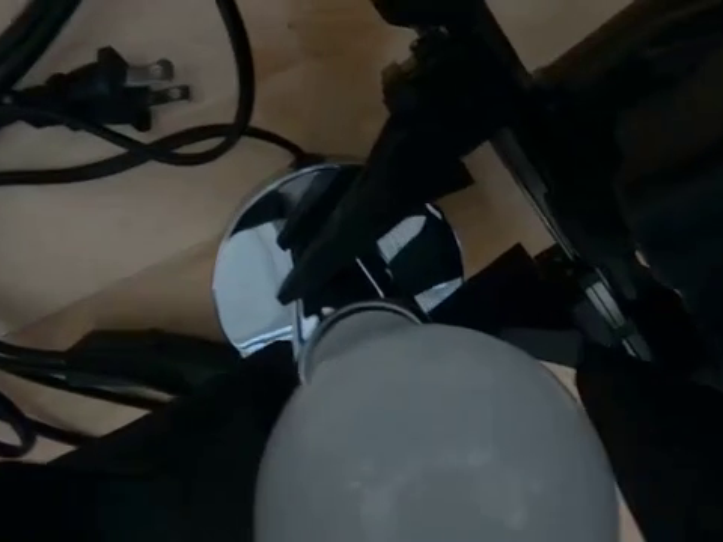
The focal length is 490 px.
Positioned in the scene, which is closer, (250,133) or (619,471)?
(619,471)

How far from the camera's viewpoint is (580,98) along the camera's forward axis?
0.110 m

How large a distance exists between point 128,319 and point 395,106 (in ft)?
0.473

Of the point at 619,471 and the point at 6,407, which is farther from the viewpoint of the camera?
the point at 6,407

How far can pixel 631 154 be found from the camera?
0.247ft

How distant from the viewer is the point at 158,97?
0.168 metres

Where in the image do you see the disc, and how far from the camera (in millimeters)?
[265, 249], 187 millimeters

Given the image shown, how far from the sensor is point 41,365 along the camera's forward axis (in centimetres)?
17.7

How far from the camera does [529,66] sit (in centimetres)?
18.9

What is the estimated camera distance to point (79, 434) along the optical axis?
0.210 m

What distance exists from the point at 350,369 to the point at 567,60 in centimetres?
10.0

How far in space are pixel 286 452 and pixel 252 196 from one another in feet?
0.410

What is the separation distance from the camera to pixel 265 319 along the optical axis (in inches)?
7.63

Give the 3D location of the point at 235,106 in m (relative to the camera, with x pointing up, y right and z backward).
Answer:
(0.059, -0.045, -0.178)

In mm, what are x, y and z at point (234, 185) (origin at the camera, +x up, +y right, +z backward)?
(32, -48, -187)

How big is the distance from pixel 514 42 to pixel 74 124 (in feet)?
0.516

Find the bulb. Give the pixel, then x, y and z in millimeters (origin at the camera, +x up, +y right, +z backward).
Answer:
(430,438), at (-24, 10, -70)

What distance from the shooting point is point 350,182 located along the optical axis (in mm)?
180

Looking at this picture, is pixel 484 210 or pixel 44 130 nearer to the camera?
pixel 44 130
